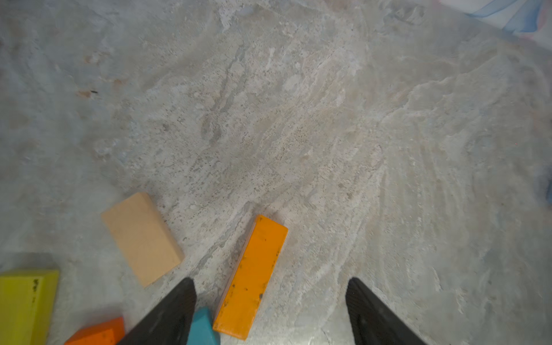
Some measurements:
Is the gap between the fingertips and the bare wood block at <139, 229> smaller than 22 cm? (Y/N) Y
by how far is the orange painted wooden block at <106, 333> above or below the gripper axis in the wrist cam image
Answer in cm. A rough figure will do. 6 down
in gripper frame, up/down to the yellow block at <246, 288> (cm)? A rough figure will do. 5 down
Lateral offset direction of the yellow block at <246, 288> relative to the TCP: left or right? left
how far left or right do the fingers have to go to be in line with the orange painted wooden block at <106, 333>
Answer in cm. A rough figure will do. 11 to the left
